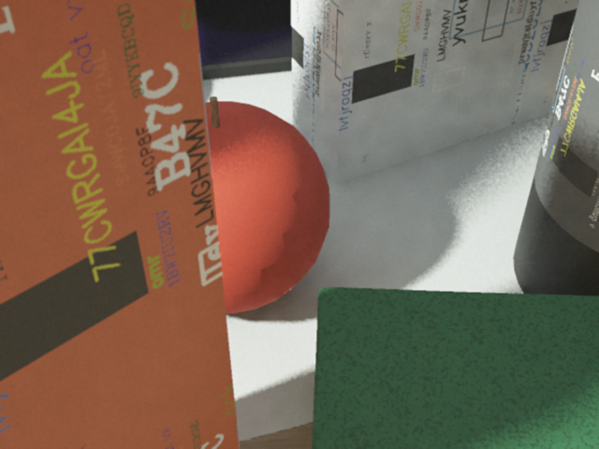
Measured from the camera, the point at (270, 393) is 0.249 m away.
The depth of the point at (168, 441) is 0.171 m.
From the point at (270, 393) to the point at (215, 24) it is 0.229 m.
The depth of the point at (399, 225) is 0.307 m.
In the comparison between the point at (215, 24) and the point at (255, 293), the closer to the camera is the point at (255, 293).
